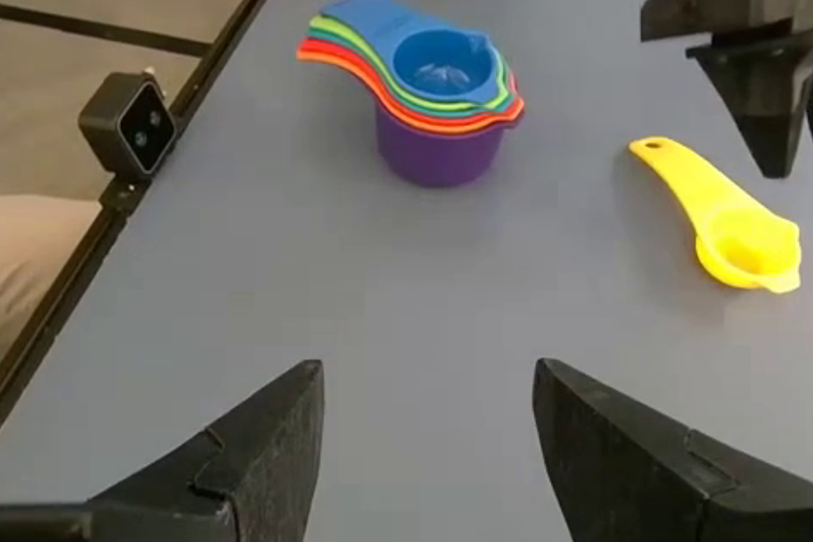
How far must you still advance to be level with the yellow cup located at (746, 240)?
about 20.6 cm
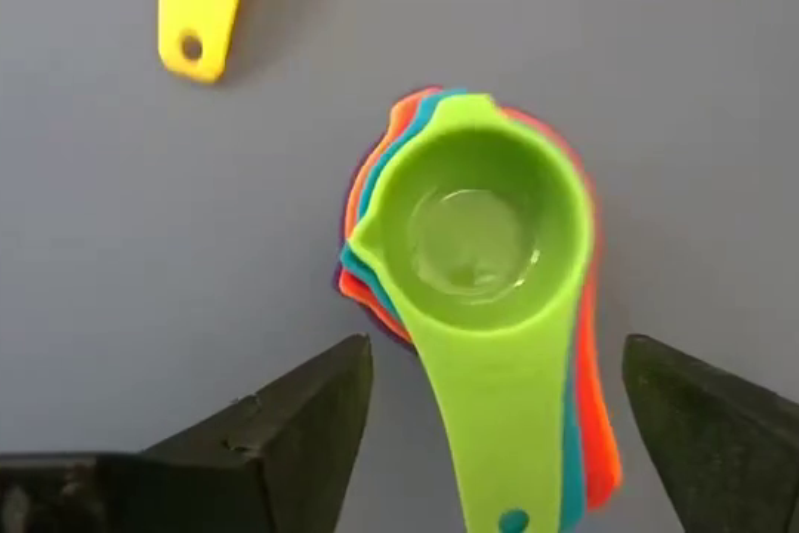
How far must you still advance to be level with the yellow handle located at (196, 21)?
about 13.6 cm
